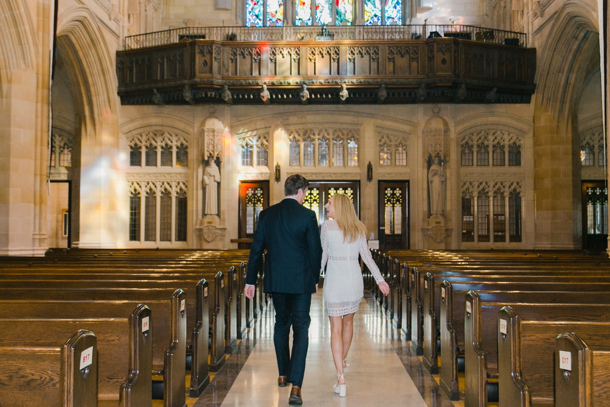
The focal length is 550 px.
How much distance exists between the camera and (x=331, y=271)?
15.0ft

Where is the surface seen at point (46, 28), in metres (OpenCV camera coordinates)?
(-4.85, -3.29, 10.35)

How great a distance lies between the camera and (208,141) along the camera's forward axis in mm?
14911

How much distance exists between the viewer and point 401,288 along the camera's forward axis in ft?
24.0

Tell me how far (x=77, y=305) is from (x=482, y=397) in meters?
2.78

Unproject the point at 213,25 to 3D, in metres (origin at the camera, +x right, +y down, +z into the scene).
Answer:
(-2.83, -5.50, 16.94)

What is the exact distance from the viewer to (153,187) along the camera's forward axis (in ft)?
51.2

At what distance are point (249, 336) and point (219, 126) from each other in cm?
906

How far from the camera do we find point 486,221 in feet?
49.7

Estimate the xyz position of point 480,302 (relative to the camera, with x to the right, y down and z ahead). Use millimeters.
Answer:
(1220, 689, 3814)

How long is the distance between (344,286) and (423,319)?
5.81 ft

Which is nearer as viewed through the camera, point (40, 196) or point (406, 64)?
point (40, 196)

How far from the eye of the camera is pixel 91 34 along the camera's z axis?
522 inches

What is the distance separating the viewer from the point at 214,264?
7636 mm

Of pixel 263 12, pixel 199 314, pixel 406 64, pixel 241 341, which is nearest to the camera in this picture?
pixel 199 314

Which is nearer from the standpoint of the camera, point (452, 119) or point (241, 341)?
point (241, 341)

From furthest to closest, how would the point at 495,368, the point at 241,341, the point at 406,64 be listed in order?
the point at 406,64
the point at 241,341
the point at 495,368

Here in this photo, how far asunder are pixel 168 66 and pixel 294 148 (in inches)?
158

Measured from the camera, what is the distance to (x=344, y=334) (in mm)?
4682

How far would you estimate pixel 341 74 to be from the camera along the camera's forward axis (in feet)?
46.0

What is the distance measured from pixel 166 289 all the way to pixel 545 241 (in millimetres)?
12233

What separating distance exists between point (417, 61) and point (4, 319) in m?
12.5

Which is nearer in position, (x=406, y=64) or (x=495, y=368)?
(x=495, y=368)
